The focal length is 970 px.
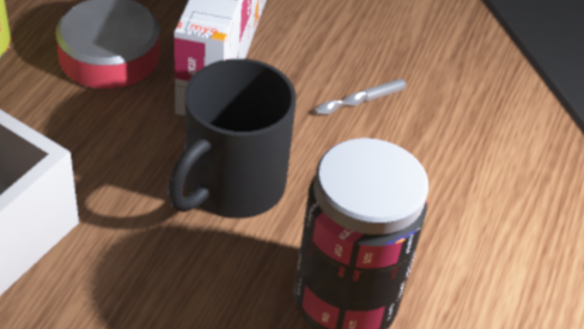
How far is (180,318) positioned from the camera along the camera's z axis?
639 millimetres

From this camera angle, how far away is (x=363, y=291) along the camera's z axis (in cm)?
59.2

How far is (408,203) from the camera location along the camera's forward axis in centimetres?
55.5

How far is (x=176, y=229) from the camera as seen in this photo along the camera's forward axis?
687 millimetres
